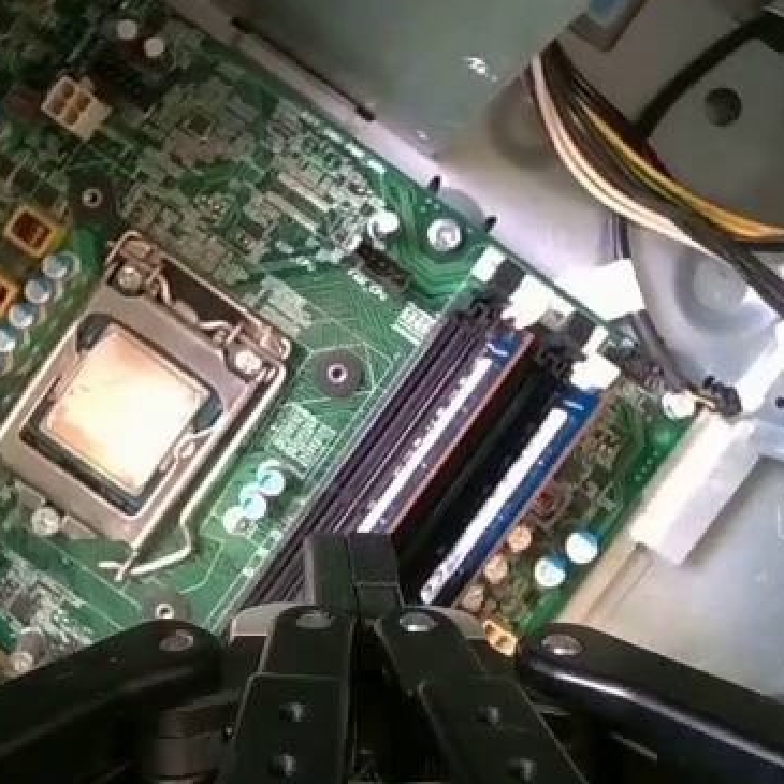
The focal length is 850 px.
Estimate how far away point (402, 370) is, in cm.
21.1
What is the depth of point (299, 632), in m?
0.113
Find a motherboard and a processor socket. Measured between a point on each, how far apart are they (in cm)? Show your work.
Motherboard: at (67, 306), depth ≈ 20.9 cm
Processor socket: at (129, 422), depth ≈ 20.8 cm
Difference across the image ≈ 3.2 cm
Depth difference = 20.9 - 20.8 = 0.1 cm
Distance = √(difference across the image² + depth difference²) = √(3.2² + 0.1²) = 3.2 cm
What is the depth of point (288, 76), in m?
0.215
